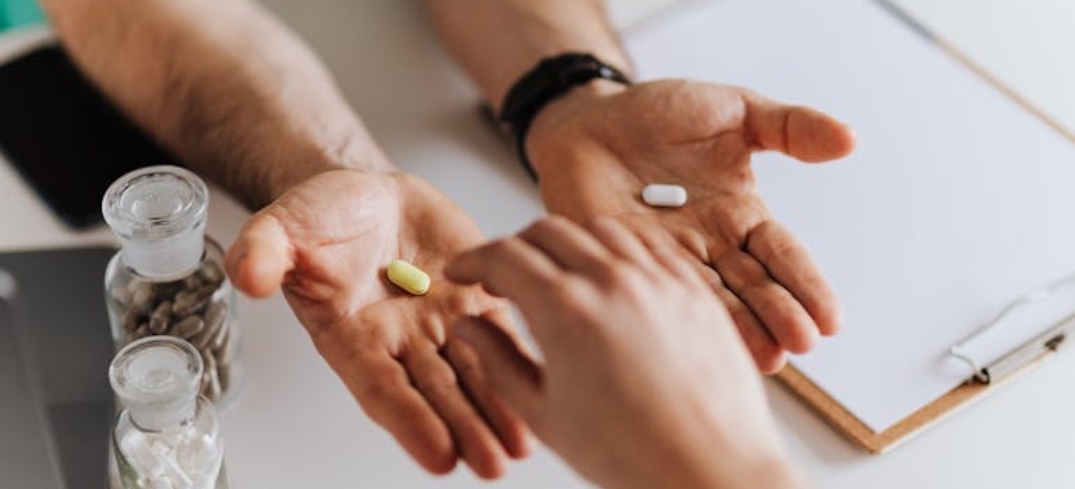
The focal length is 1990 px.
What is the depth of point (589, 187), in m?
0.994
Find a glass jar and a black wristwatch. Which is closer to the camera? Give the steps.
Glass jar: at (172, 273), depth: about 90.7 cm
Black wristwatch: at (547, 91), depth: about 110.1 cm
Compare the depths: 90.7 < 110.1
Answer: glass jar
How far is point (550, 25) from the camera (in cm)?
114.5
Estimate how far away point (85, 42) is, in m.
1.085
